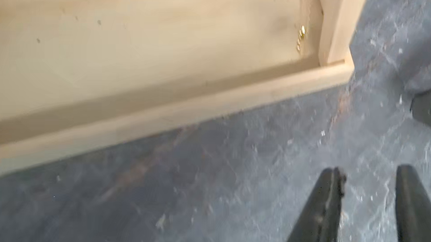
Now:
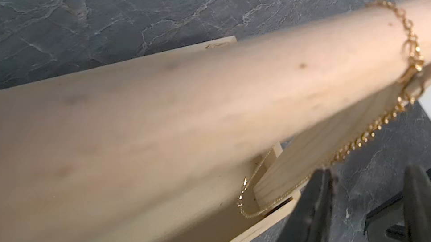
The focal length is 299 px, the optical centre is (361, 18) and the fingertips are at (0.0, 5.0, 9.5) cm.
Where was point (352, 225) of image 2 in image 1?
[403, 109]
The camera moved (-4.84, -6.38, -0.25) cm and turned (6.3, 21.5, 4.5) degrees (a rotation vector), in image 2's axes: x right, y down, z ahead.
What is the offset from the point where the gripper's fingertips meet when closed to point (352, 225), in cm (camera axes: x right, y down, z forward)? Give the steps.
Match in image 1: (403, 109)
Lens distortion: small, but non-square pixels can throw off triangulation
Depth by eye ≈ 26.9 cm
Right of the camera ≈ -0.8 cm
Down from the camera ≈ 17.5 cm
From the fingertips = (right, down, depth) - fingertips = (-0.8, 17.5, 26.9) - (0.0, 5.0, 9.5) = (-0.8, 12.5, 17.4) cm
Between the fingers? no
